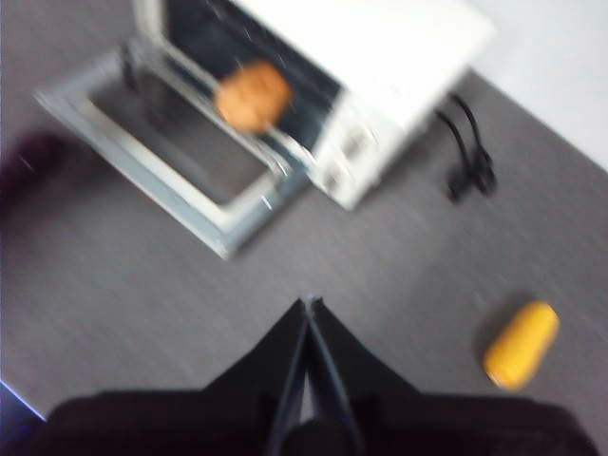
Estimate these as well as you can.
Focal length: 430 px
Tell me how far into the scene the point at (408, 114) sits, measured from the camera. Close to 39.4 cm.
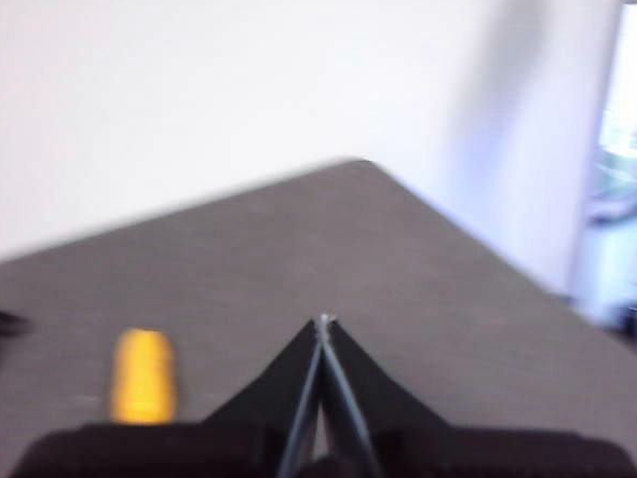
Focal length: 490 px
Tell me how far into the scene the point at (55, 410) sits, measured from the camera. Close to 50.6 cm.
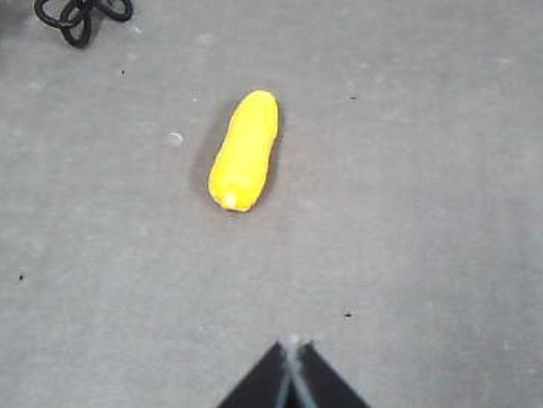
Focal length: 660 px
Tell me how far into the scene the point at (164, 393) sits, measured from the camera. Close to 45.5 cm.
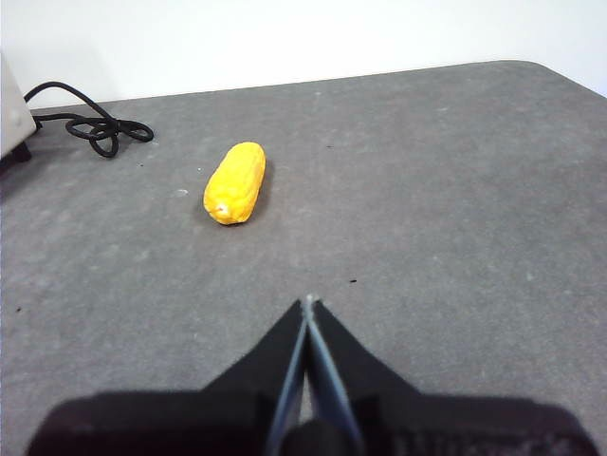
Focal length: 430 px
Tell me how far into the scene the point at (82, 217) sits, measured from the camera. Close to 41.7 cm.
